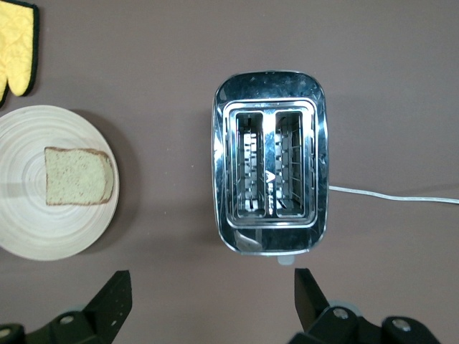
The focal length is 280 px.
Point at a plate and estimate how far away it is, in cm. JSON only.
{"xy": [29, 236], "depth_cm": 55.8}
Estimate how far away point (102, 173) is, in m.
0.545
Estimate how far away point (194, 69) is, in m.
0.546
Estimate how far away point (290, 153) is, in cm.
45.2
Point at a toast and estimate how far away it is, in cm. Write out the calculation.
Position in the image: (77, 175)
Edge pixels: (79, 148), (79, 205)
Apparent size = 205 - 148 = 57 px
Physical size ≈ 11.4 cm
Distance from the camera = focal length * physical size / apparent size = 280 * 11.4 / 57 = 56.0 cm
